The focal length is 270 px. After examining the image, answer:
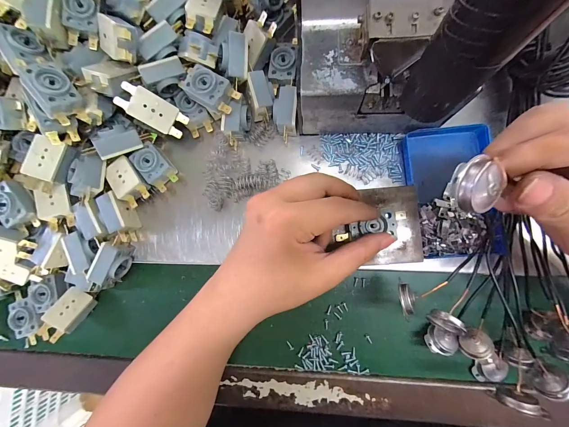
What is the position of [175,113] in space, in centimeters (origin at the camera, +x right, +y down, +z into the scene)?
(-10.0, -9.2, 25.0)

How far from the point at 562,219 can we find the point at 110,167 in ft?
1.073

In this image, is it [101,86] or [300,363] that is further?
[300,363]

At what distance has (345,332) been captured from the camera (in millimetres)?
267

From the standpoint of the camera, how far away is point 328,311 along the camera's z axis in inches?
10.63

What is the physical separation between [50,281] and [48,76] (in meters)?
0.198

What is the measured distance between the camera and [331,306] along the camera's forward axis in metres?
0.270

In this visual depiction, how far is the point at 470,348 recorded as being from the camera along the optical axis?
24.3cm

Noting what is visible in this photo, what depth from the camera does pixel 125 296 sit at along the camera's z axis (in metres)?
0.292

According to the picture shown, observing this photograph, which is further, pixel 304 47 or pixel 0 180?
pixel 0 180

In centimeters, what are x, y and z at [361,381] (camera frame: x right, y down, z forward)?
(7.4, 16.1, 26.1)

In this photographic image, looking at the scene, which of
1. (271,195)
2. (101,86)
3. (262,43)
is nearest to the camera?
(271,195)

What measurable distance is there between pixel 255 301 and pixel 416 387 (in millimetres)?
189

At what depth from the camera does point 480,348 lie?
240 mm

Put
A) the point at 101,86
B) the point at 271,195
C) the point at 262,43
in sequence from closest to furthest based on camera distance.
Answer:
1. the point at 271,195
2. the point at 101,86
3. the point at 262,43

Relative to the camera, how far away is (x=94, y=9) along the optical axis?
22.9 cm

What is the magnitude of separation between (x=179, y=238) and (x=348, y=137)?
0.622ft

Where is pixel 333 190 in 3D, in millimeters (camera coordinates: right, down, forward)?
(36, -17, 197)

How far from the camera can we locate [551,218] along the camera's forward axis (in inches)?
5.35

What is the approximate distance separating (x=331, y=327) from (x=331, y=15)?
0.859 feet

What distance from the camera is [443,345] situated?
243mm

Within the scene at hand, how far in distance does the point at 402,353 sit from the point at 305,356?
0.093 meters

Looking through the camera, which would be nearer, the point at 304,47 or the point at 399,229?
the point at 304,47
